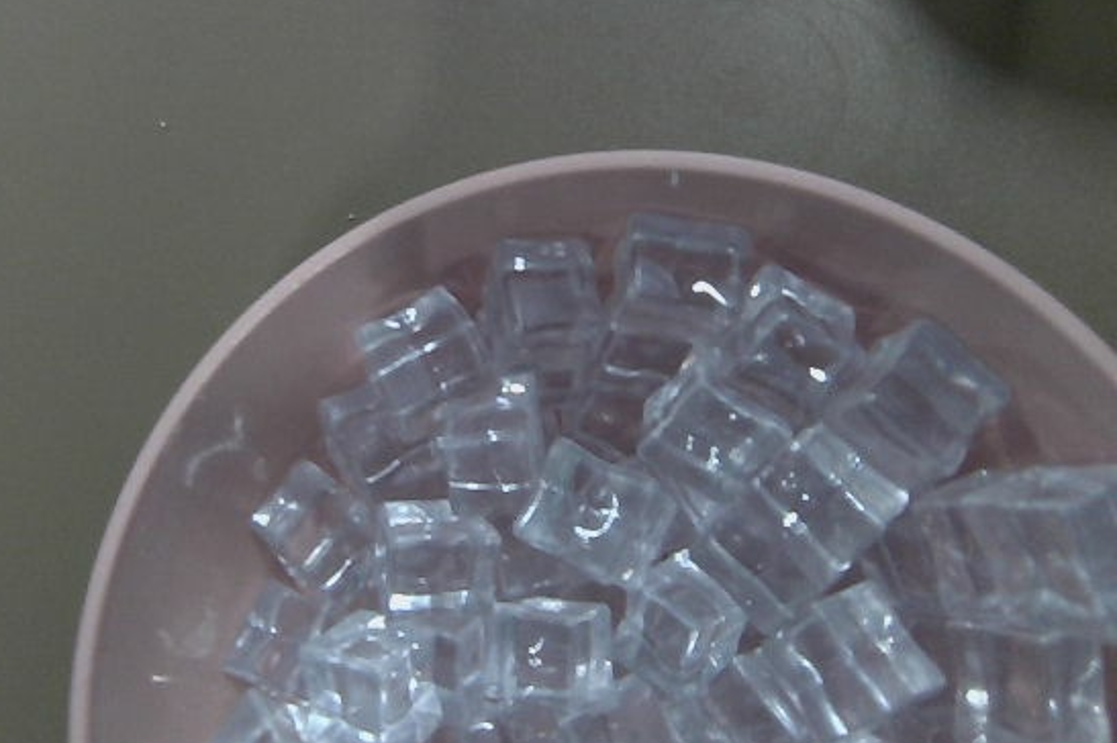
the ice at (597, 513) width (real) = 3 centimeters
